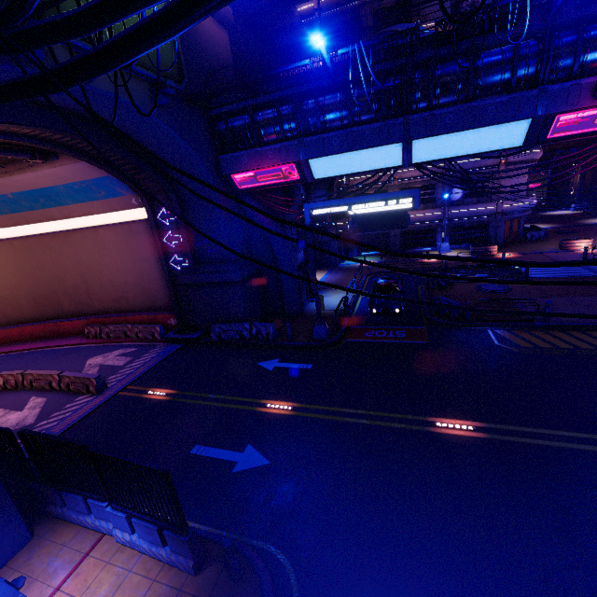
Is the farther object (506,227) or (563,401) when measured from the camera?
(506,227)

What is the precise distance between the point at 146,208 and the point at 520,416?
20723 millimetres

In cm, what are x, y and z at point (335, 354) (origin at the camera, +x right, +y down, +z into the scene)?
(187, 287, 1517)

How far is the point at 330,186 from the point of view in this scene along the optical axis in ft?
103

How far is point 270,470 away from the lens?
29.9ft

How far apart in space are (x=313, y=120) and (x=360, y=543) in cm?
1641

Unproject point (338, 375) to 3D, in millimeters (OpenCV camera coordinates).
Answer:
(1782, 3458, 13414)

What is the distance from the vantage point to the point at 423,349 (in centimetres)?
1457

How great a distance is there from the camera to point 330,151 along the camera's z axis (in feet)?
48.4

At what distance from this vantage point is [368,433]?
9.98 m

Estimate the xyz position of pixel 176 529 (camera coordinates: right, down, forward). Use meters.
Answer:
(-2.63, 5.00, 6.46)

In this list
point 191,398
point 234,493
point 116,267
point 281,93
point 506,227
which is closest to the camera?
point 234,493

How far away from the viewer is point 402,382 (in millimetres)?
12297

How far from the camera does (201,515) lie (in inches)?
316

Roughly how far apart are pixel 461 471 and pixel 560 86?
14423 millimetres

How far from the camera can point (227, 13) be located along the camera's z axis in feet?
56.7

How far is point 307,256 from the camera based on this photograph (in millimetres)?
32188

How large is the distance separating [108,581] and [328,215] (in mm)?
31524

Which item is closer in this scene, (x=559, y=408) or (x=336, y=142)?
(x=559, y=408)

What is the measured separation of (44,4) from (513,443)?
16.6 metres

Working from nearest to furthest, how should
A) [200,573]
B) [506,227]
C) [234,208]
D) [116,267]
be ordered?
[200,573]
[234,208]
[116,267]
[506,227]

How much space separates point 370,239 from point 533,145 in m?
22.9

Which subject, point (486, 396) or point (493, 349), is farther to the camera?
point (493, 349)
